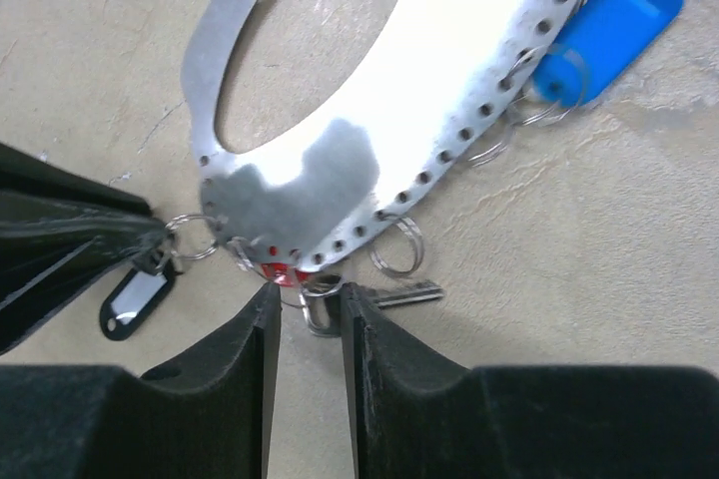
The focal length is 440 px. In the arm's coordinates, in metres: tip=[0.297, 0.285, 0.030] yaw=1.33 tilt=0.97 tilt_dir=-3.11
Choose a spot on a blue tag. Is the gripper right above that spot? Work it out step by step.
Blue tag: at (605, 40)
Spot straight below the gripper: (326, 287)
Gap right in the picture: about 0.091 m
Gap up in the picture: about 0.075 m
Picture right, in the arm's axes = (cos(yaw), sin(yaw)) = (cos(1.33), sin(1.33)) = (0.238, 0.971)
Picture up, in the arm's axes = (-sin(yaw), cos(yaw)) = (-0.971, 0.238)
Move = gap right * picture right + gap up * picture up = 0.091 * (0.238, 0.971) + 0.075 * (-0.971, 0.238) = (-0.051, 0.106) m
Target = tip + move = (0.297, 0.285) + (-0.051, 0.106) = (0.246, 0.391) m
Distance to move = sqrt((-0.051)^2 + 0.106^2) = 0.118 m
Lined up (within 0.02 m)? 0.118 >= 0.02, so no
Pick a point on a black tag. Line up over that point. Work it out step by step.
Black tag: at (137, 295)
Spot straight below the gripper: (326, 287)
Gap right in the picture: about -0.089 m
Gap up in the picture: about -0.006 m
Picture right, in the arm's axes = (cos(yaw), sin(yaw)) = (cos(1.33), sin(1.33)) = (0.238, 0.971)
Picture up, in the arm's axes = (-sin(yaw), cos(yaw)) = (-0.971, 0.238)
Move = gap right * picture right + gap up * picture up = -0.089 * (0.238, 0.971) + (-0.006) * (-0.971, 0.238) = (-0.015, -0.088) m
Target = tip + move = (0.297, 0.285) + (-0.015, -0.088) = (0.282, 0.197) m
Distance to move = sqrt((-0.015)^2 + (-0.088)^2) = 0.089 m
Lined up before the move (within 0.02 m)? 0.089 >= 0.02, so no
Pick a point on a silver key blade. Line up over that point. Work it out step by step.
Silver key blade: at (397, 293)
Spot straight below the gripper: (326, 287)
Gap right in the picture: about 0.027 m
Gap up in the picture: about -0.002 m
Picture right, in the arm's axes = (cos(yaw), sin(yaw)) = (cos(1.33), sin(1.33)) = (0.238, 0.971)
Picture up, in the arm's axes = (-sin(yaw), cos(yaw)) = (-0.971, 0.238)
Move = gap right * picture right + gap up * picture up = 0.027 * (0.238, 0.971) + (-0.002) * (-0.971, 0.238) = (0.008, 0.026) m
Target = tip + move = (0.297, 0.285) + (0.008, 0.026) = (0.305, 0.311) m
Distance to move = sqrt(0.008^2 + 0.026^2) = 0.027 m
Lined up before the move (within 0.02 m)? 0.027 >= 0.02, so no
